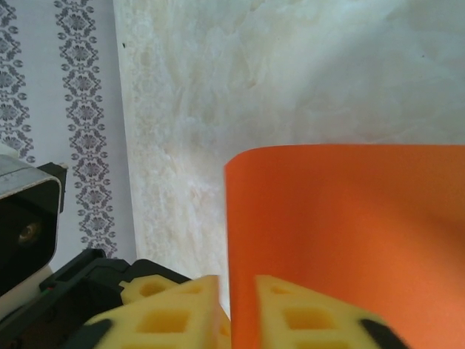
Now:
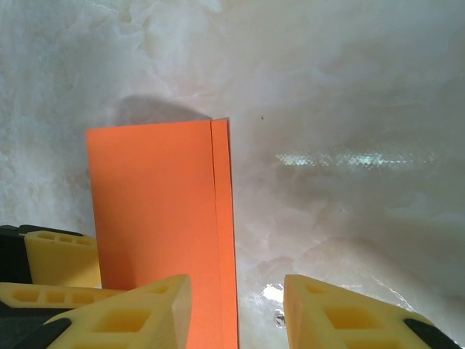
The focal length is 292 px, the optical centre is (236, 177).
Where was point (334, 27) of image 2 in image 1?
out of view
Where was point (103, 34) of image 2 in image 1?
[312, 7]
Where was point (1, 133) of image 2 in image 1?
[166, 132]
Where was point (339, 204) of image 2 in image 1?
out of view
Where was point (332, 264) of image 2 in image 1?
out of view
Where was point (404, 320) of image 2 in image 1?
on the gripper
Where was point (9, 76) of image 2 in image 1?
[177, 76]
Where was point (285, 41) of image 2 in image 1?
out of view
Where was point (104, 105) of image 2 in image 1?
[304, 107]
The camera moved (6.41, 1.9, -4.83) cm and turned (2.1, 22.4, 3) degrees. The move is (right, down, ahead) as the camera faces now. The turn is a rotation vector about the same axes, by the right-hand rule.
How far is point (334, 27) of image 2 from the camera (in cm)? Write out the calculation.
Match in image 1: out of view, so can't triangulate
Depth ≈ 10.1 cm
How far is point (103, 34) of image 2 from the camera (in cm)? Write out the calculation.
Match in image 1: (312, 7)
Lens distortion: small
With the camera's turn undone = (312, 7) rotated by (-2.1, -22.4, -3) degrees = (187, 23)
Shift in x = 187 - 103 = 84 px
Pixels from centre = 187 - 236 = -49 px
Depth = (focal length × move right - pixels from centre × move ahead) / shift = (292 × 6.41 - (-49) × (-4.83)) / 84 = (1871.72 - 236.67) / 84 = 1635.05 / 84 = 19.5 cm
